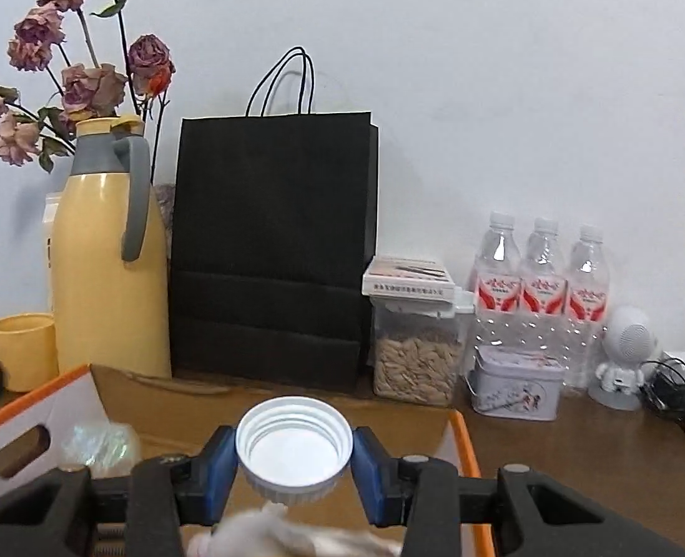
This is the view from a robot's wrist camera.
the spot at pixel (468, 148) camera depth - 59.5 cm
Euclidean distance the spot at pixel (21, 215) to the spot at pixel (661, 363) - 111.0 cm
farther of the spot at pixel (620, 260) and the spot at pixel (176, 552) - the spot at pixel (620, 260)
the spot at pixel (620, 260) to the spot at pixel (468, 148) dist - 26.6 cm
distance from camera to the spot at pixel (198, 45) - 63.5 cm
